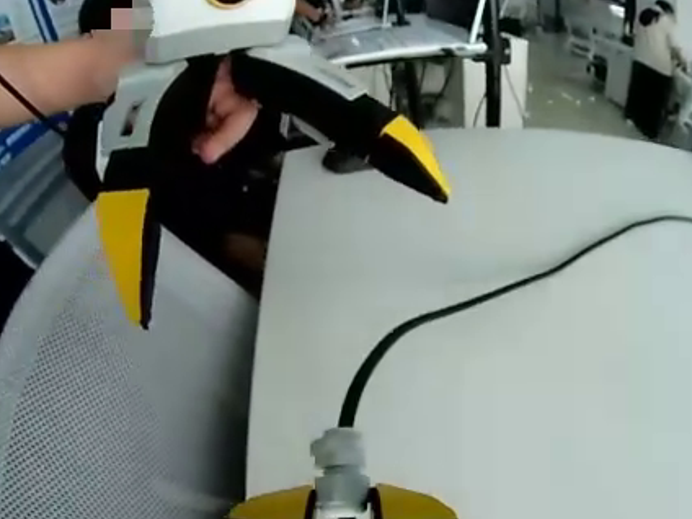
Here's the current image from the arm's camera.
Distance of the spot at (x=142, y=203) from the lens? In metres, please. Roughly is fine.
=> about 0.11 metres
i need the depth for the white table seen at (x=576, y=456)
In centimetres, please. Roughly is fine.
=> about 17 centimetres
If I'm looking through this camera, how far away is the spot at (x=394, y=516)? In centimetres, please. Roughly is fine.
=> about 7 centimetres
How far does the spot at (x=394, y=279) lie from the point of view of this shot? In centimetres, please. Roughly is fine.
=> about 32 centimetres
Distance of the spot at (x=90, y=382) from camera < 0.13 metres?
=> no
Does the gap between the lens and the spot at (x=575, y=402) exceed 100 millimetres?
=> yes
